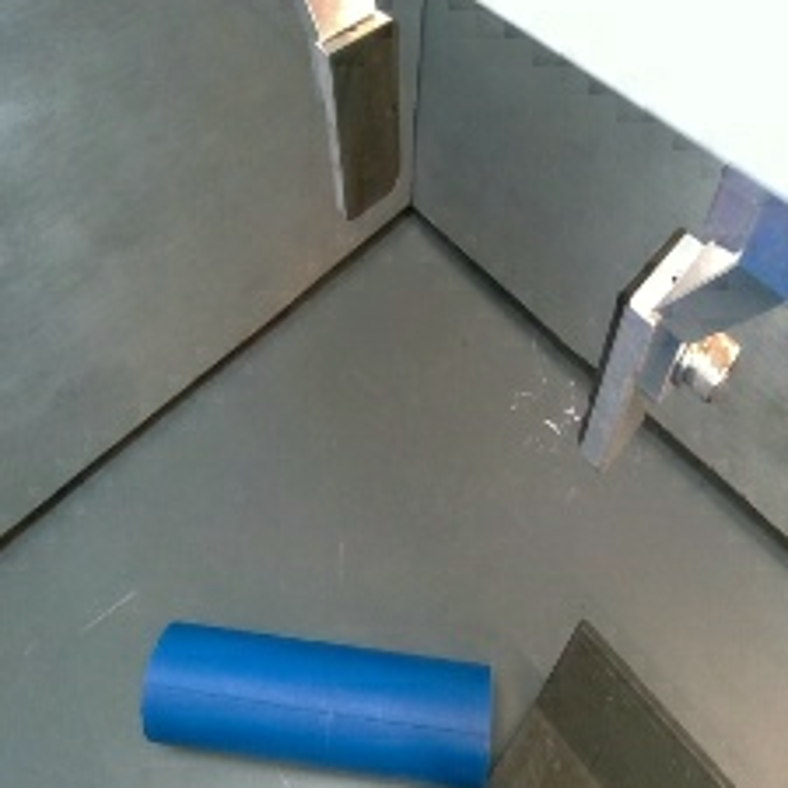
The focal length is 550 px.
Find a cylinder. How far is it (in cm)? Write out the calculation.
Position in the image: (204, 688)
Edges: (149, 677), (488, 728)
Apparent span = √((488 − 149)² + (728 − 677)²) = 343 px
Real span ≈ 14.7 cm
Distance = focal length × real span ÷ apparent span = 550 × 14.7 ÷ 343 = 23.6 cm
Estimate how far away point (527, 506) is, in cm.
31.7
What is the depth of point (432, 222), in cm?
42.1
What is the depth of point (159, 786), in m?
0.251
